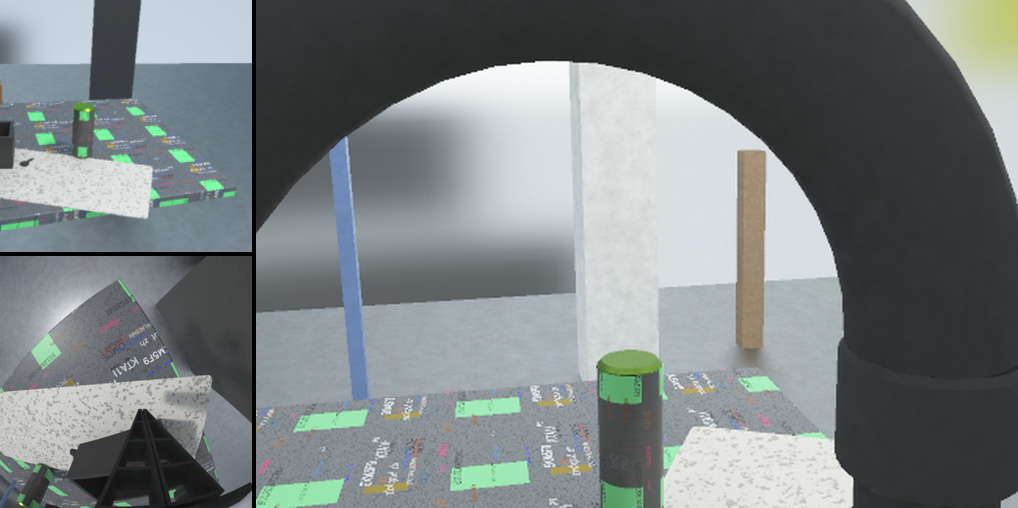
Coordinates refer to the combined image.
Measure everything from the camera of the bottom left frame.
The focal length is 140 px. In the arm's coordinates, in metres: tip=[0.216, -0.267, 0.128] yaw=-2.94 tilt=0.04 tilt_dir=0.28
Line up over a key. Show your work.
Key: at (73, 452)
Going straight down, the gripper lands at: (139, 393)
Offset right in the image: about -0.125 m
Offset up in the image: about -0.134 m
Image right, in the arm's axes = (cos(yaw), sin(yaw)) = (cos(-2.94), sin(-2.94)) = (-0.980, -0.200)
Image up, in the arm's axes = (-sin(yaw), cos(yaw)) = (0.200, -0.980)
Move = offset right * image right + offset up * image up = -0.125 * (-0.980, -0.200) + (-0.134) * (0.200, -0.980) = (0.096, 0.156) m
Goal = tip + move = (0.216, -0.267) + (0.096, 0.156) = (0.312, -0.111) m
Distance to move = sqrt(0.096^2 + 0.156^2) = 0.183 m
Lined up already (within 0.02 m)? 0.183 >= 0.02, so no
